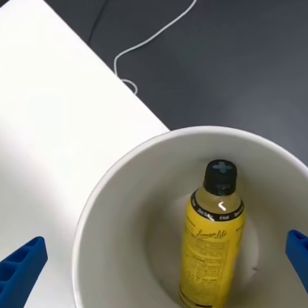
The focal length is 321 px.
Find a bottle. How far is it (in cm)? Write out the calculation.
Pixel: (213, 249)
Edge pixels: (183, 234), (240, 241)
Apparent size = sqrt((240 - 183)**2 + (241 - 234)**2) = 57 px
Real size ~ 6.0 cm
Depth = focal length * real size / apparent size = 321 * 6.0 / 57 = 33.8 cm
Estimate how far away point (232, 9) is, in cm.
137.2
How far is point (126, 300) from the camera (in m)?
0.31
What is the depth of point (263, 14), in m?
1.35
